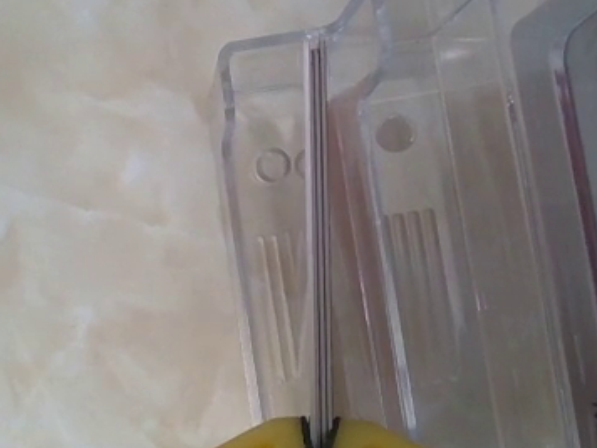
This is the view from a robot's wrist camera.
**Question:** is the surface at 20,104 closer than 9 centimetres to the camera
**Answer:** no

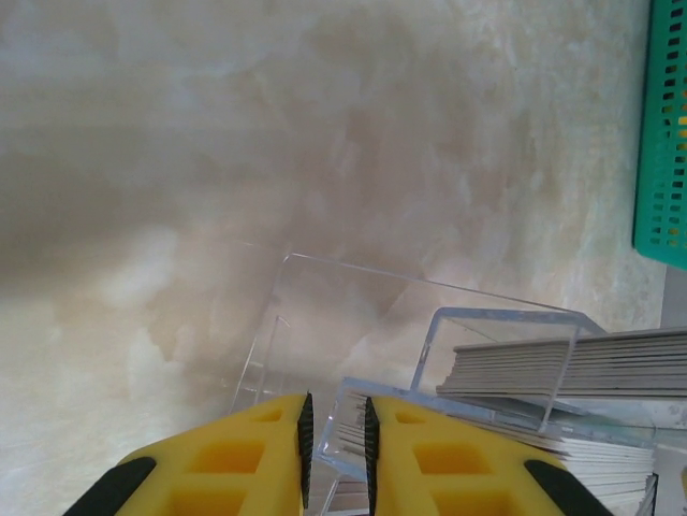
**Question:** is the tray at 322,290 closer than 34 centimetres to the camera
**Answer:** yes

